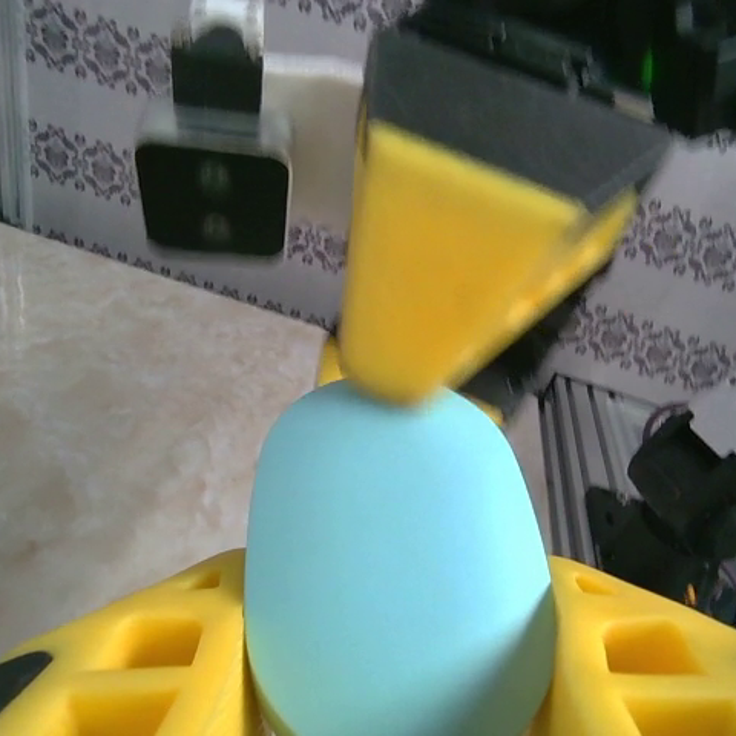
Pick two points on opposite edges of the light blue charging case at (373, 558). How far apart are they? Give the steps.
Physical size ≈ 3.9 cm
Endpoints: (246, 558), (545, 558)
Size in the image = 545 − 246 = 299 px
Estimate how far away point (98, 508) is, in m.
0.418
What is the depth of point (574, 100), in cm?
10.3
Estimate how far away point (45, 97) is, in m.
0.698
